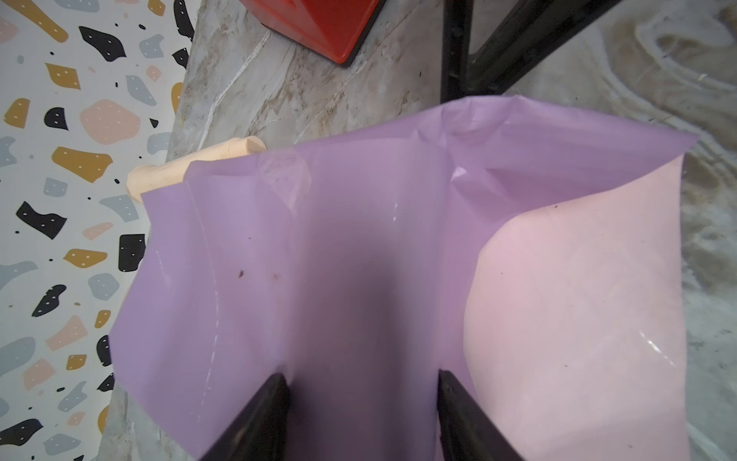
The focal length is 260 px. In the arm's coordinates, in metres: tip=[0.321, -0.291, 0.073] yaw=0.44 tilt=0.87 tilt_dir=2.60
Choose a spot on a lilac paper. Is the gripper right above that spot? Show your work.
Lilac paper: pixel (226, 301)
Going straight down, the gripper lands at: (360, 393)
Gap right in the image ≈ -0.053 m
Gap up in the image ≈ 0.031 m
Image right, in the arm's axes = (cos(yaw), sin(yaw)) = (cos(0.44), sin(0.44)) = (0.905, 0.426)
Image up, in the arm's axes = (-sin(yaw), cos(yaw)) = (-0.426, 0.905)
Move = gap right * image right + gap up * image up = -0.053 * (0.905, 0.426) + 0.031 * (-0.426, 0.905) = (-0.061, 0.005) m
Goal = tip + move = (0.321, -0.291) + (-0.061, 0.005) = (0.260, -0.286) m
Length of the move = sqrt((-0.061)^2 + 0.005^2) = 0.061 m
Lined up (within 0.02 m)? 0.061 >= 0.02, so no
